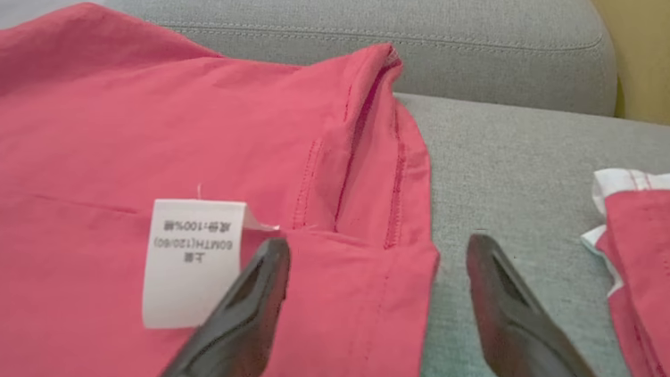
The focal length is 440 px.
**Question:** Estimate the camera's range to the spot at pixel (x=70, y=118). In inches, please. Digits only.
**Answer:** 8.7

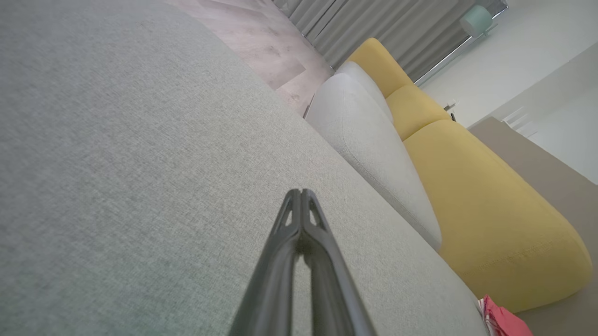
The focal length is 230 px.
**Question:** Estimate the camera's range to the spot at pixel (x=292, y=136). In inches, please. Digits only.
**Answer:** 12.2

